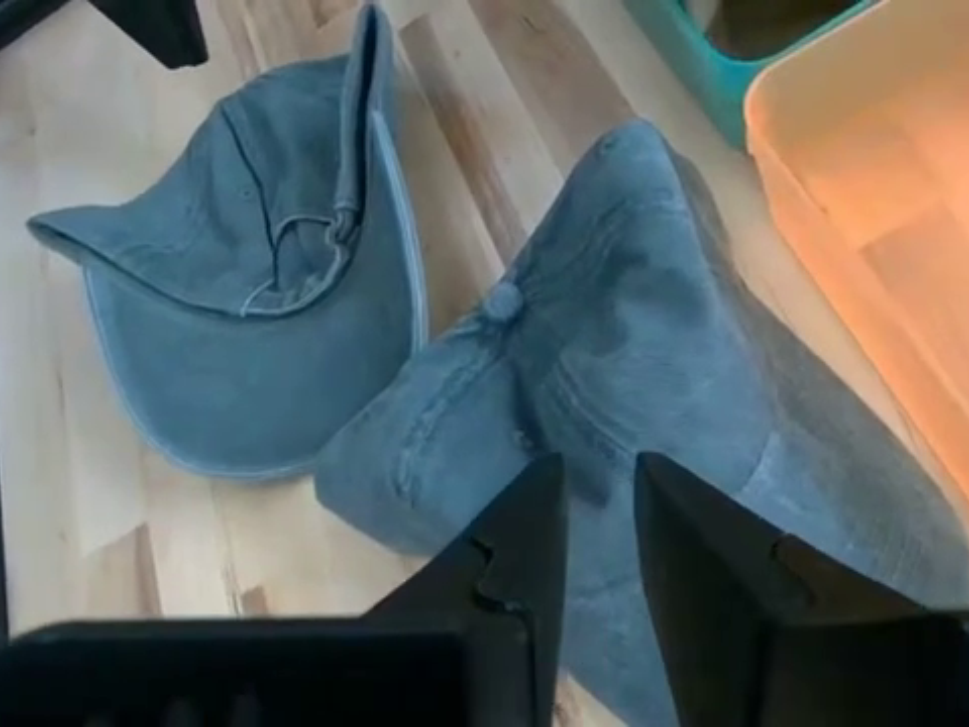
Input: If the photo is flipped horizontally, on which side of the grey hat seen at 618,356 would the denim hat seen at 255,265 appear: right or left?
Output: right
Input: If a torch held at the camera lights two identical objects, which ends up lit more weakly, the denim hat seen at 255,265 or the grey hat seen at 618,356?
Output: the denim hat
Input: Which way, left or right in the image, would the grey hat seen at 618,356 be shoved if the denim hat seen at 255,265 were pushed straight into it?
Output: right
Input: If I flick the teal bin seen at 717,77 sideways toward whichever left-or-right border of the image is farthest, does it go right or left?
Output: left
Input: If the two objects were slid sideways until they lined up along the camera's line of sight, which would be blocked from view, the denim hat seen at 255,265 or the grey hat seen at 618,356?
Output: the denim hat
